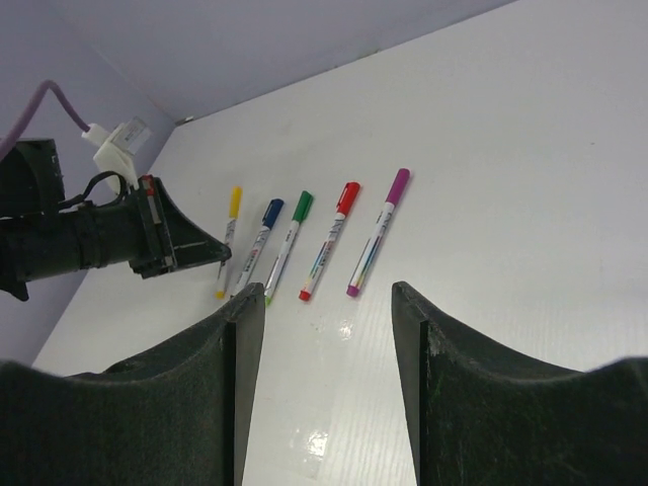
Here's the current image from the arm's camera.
(1) Tell me the distance from the viewpoint to the yellow cap at pixel (x=237, y=191). Reply in plain English.
Solution: I'd say 55.9 cm.
(2) Along the viewing direction, how far away is the blue-capped pen at pixel (x=275, y=205)? Reply in plain English.
Solution: 48.8 cm.
(3) The red cap at pixel (x=351, y=187) closer than 60 cm to the fingertips?
Solution: yep
(4) What's the horizontal offset of the yellow cap at pixel (x=237, y=191) from the tool tip in this view? Reply in plain English.
Solution: Should be 13.0 cm to the left.
(5) Where is the green-capped pen at pixel (x=305, y=203) left-right relative to the gripper fingers, and how far? Reply in plain English.
Solution: Roughly 2.8 cm to the left.
